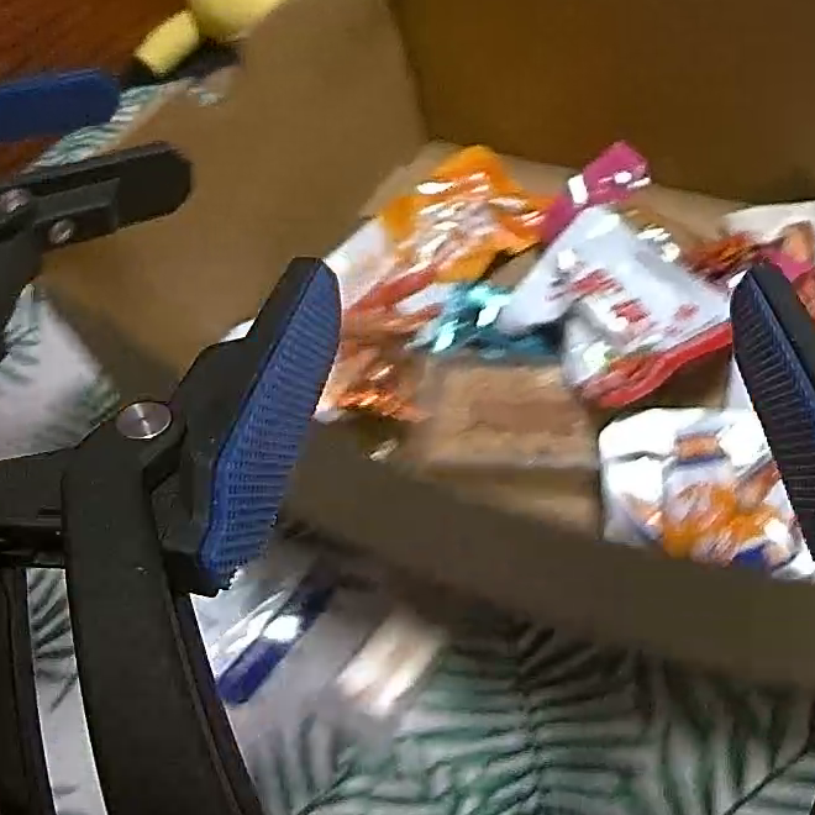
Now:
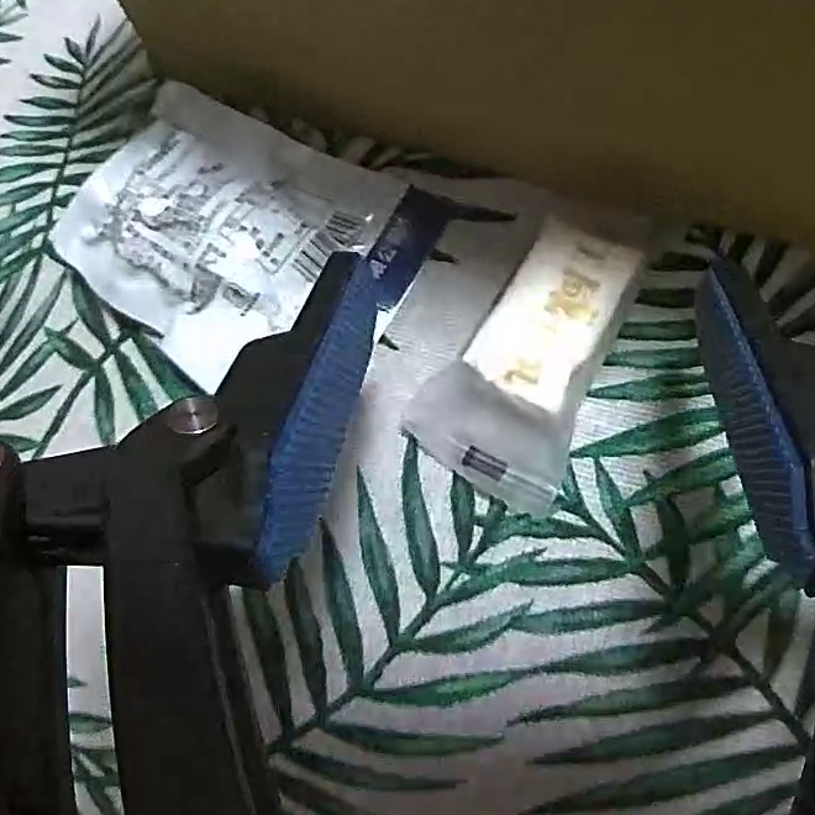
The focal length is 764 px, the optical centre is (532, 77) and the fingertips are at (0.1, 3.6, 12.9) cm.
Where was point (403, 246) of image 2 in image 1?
[308, 597]
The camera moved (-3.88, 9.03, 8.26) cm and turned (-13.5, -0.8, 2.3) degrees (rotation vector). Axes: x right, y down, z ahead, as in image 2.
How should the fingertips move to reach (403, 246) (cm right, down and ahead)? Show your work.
Match in image 1: (308, 597)
Lens distortion: too large to triangulate
Depth ≈ 16.1 cm
Right of the camera ≈ -2.8 cm
Down from the camera ≈ 3.7 cm
From the fingertips = (right, down, depth) − fingertips = (-2.8, 3.7, 16.1) − (0.1, 3.6, 12.9) = (-2.9, 0.1, 3.2) cm
Between the fingers? no
